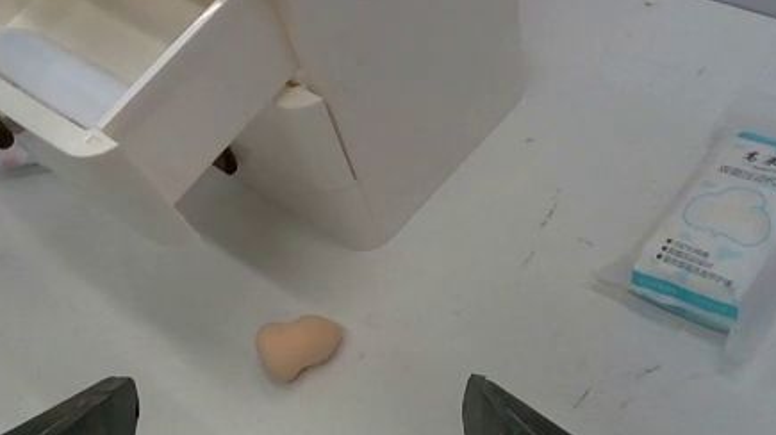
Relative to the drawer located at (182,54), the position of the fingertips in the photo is lower.
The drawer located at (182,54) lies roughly 221 millimeters from the fingertips.
